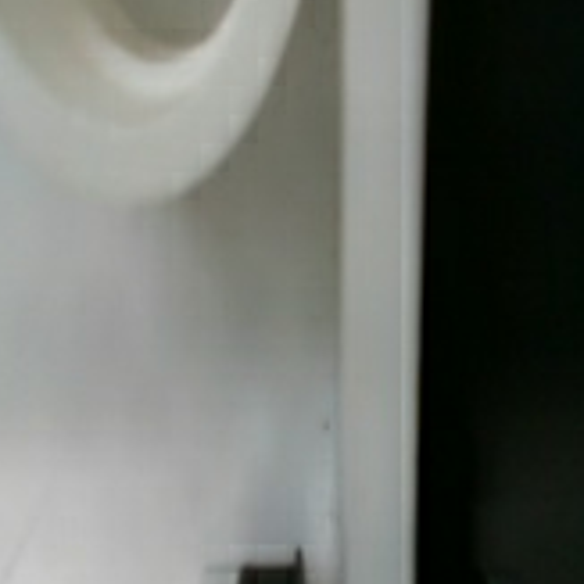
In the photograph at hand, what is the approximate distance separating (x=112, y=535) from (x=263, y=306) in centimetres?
3.9

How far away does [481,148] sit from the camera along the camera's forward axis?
0.079 metres

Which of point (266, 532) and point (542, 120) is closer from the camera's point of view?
point (542, 120)

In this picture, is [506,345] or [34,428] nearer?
[506,345]

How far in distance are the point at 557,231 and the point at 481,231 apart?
1.1 centimetres

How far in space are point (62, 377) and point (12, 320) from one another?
10 millimetres

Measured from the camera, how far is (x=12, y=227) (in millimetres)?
101

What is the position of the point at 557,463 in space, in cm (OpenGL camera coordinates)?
(4.1, -1.5, -8.6)

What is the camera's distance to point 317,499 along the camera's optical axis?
0.104 metres

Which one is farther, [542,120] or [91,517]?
[91,517]

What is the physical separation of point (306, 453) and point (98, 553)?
0.041 metres

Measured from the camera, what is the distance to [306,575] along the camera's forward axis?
10.6cm

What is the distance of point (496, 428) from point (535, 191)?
0.069 feet

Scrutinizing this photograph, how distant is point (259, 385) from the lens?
0.335 ft

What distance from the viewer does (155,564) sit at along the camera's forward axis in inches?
4.28

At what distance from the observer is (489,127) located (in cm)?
7.8

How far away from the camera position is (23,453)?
108 mm

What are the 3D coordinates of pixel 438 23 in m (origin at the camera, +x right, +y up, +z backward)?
(0.020, 0.021, -0.078)

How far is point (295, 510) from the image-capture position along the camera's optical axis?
10.5cm

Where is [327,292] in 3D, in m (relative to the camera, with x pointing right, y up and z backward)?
(0.006, 0.000, -0.098)
